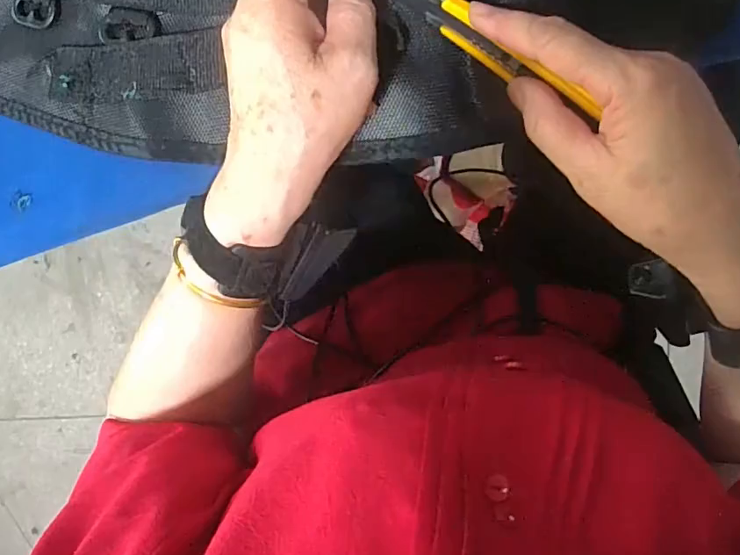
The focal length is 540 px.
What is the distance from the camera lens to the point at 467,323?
38.7 centimetres

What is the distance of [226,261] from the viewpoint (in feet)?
0.889

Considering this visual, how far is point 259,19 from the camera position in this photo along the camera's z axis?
8.60 inches

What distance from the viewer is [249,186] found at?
0.251 metres

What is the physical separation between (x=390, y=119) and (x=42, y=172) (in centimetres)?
23.9

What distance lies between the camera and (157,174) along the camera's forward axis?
0.317m

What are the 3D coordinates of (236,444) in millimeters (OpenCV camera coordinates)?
(-77, 101, 307)

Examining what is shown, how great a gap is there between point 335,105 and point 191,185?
0.435ft

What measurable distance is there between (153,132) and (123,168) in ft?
0.118

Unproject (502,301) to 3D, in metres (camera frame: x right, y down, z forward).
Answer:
(0.101, 0.019, 0.401)

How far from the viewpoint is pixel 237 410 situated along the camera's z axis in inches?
12.87

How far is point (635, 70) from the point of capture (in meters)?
0.187

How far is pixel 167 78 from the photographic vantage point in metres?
0.288

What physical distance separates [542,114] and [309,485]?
192 mm

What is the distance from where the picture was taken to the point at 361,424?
8.82 inches

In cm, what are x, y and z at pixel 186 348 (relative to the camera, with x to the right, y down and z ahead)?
(-10.7, 4.3, 30.4)

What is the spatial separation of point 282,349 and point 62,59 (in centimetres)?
28.3
